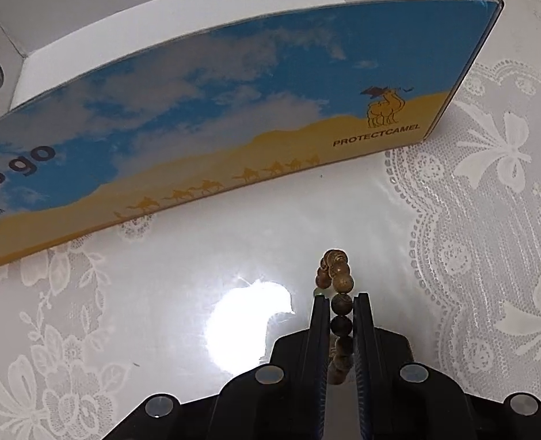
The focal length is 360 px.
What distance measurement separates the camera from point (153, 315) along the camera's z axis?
19.1 cm

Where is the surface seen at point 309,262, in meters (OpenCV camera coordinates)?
(0.021, 0.023, 0.192)

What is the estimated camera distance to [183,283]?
0.195m

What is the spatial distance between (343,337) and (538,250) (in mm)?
157

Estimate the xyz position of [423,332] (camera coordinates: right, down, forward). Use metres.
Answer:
(0.081, 0.062, 0.173)

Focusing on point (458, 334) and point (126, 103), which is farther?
point (458, 334)

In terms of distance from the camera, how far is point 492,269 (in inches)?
7.06

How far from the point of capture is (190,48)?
10.4 centimetres

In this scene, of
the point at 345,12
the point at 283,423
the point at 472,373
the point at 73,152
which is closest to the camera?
the point at 283,423

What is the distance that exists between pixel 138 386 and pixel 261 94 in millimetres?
167

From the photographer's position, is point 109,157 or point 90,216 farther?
point 90,216

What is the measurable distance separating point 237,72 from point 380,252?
124 millimetres

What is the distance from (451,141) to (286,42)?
151mm

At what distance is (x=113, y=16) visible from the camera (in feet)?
0.921

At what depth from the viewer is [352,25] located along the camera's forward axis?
10.8 cm

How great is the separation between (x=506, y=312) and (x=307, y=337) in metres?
0.150

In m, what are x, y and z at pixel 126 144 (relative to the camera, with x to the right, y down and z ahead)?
(-0.063, -0.032, 0.141)

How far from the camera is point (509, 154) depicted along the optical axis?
203 mm

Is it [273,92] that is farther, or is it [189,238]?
[189,238]

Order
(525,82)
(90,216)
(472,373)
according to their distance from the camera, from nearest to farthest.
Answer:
1. (472,373)
2. (90,216)
3. (525,82)

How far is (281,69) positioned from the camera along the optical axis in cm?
12.5

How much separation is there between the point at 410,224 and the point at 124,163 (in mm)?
157

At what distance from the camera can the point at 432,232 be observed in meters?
0.191
